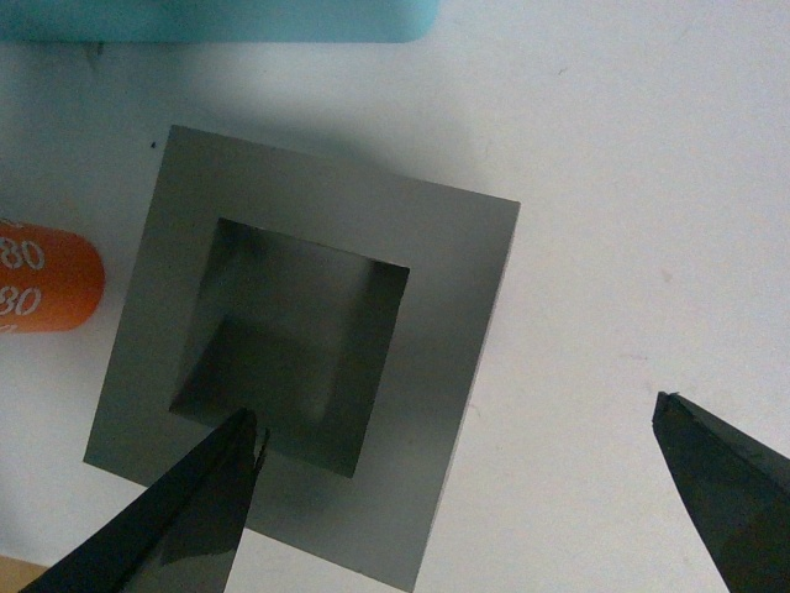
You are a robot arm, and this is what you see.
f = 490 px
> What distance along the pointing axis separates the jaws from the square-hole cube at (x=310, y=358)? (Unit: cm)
3.1 cm
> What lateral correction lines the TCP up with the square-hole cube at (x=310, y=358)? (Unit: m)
left 0.031 m
